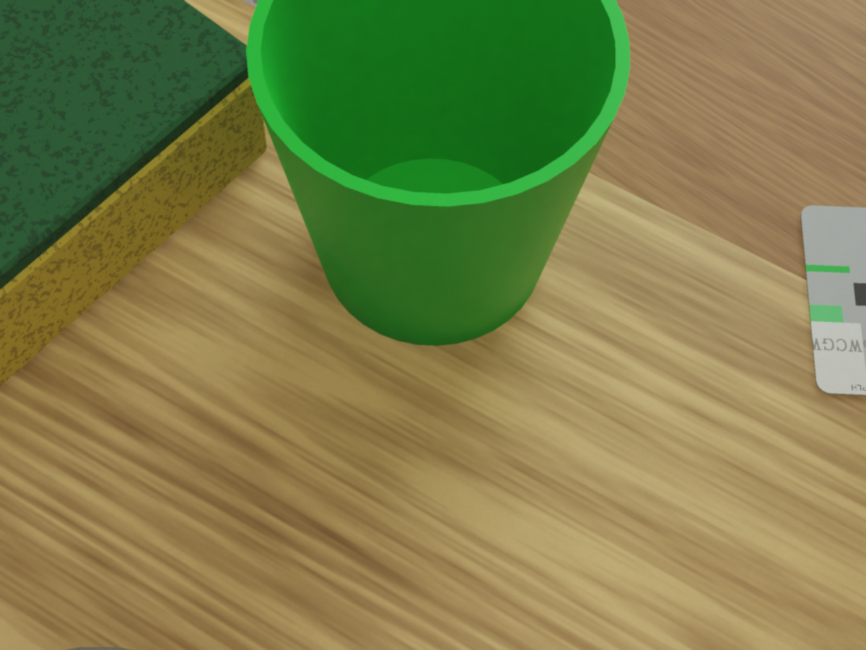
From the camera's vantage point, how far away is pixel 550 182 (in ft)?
1.006

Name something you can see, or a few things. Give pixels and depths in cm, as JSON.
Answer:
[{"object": "cup", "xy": [438, 134], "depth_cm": 39.1}]

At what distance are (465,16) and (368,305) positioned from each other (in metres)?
0.071

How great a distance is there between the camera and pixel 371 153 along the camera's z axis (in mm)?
389

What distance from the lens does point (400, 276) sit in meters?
0.337

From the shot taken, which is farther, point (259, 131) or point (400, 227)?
point (259, 131)

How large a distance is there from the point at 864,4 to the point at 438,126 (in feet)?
0.436

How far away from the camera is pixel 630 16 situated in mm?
428

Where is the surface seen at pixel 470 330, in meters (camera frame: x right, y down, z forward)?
(0.009, 0.001, 0.370)

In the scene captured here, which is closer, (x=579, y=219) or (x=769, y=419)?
(x=769, y=419)

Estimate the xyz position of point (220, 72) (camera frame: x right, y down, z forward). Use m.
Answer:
(-0.050, -0.060, 0.366)

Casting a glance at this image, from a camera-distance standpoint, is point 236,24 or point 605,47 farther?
point 236,24

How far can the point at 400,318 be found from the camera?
14.24 inches

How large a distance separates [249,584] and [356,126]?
4.49 inches

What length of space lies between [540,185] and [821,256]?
0.115 m

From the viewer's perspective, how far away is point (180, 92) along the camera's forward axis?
1.191 ft

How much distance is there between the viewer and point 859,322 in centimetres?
38.0

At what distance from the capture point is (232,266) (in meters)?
0.386
